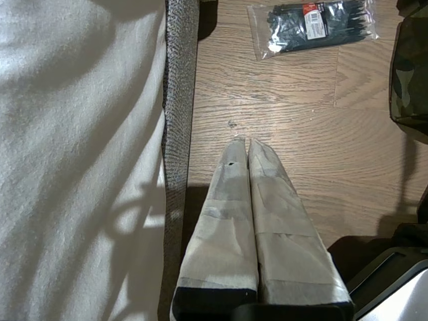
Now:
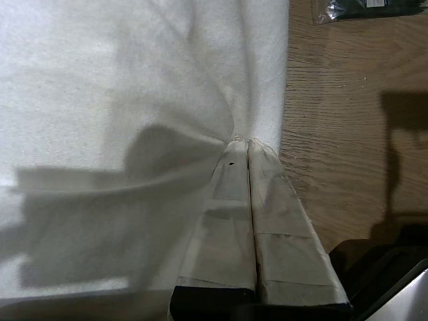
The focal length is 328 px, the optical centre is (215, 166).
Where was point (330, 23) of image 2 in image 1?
[273, 58]
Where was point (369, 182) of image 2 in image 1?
[325, 213]
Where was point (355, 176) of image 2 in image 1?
[311, 208]
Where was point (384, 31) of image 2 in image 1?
[327, 61]
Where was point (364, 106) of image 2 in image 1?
[314, 138]
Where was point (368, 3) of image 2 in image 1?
[309, 35]
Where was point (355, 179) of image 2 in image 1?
[311, 211]
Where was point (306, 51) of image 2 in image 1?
[251, 88]
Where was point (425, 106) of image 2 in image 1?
[375, 133]
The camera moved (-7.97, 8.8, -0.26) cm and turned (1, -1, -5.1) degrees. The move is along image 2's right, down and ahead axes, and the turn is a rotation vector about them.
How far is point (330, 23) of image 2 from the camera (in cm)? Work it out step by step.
Match in image 1: (273, 58)
Lens distortion: small
Corrected for the turn = (273, 58) rotated by (-1, 1, 5.1) degrees = (288, 70)
Parallax in y = 70 - 23 = 47 px
Pixels from centre = 70 - 166 = -96 px
Depth = (focal length * move down - pixels from centre * move ahead) / parallax = (328 * 8.8 - (-96) * (-0.26)) / 47 = (2886.4 - 24.96) / 47 = 2861.44 / 47 = 60.9 cm
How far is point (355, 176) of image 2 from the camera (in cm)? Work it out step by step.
Match in image 1: (311, 208)
Lens distortion: small
Corrected for the turn = (311, 208) rotated by (-1, 1, 5.1) degrees = (313, 223)
Parallax in y = 223 - 176 = 47 px
Pixels from centre = 223 - 166 = 57 px
Depth = (focal length * move down - pixels from centre * move ahead) / parallax = (328 * 8.8 - 57 * (-0.26)) / 47 = (2886.4 - (-14.82)) / 47 = 2901.22 / 47 = 61.7 cm
